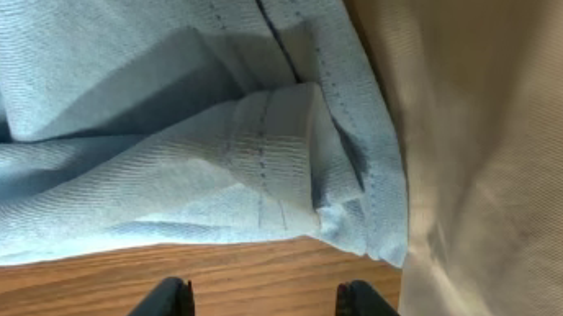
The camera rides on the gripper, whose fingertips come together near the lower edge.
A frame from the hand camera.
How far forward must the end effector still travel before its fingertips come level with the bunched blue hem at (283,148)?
~2.1 centimeters.
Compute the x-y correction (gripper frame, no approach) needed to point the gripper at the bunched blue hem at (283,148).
Right 0.4 centimeters; up 2.1 centimeters.
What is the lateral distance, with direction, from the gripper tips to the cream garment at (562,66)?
Right 4.4 centimeters.
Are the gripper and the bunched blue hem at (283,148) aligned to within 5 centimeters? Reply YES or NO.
YES.
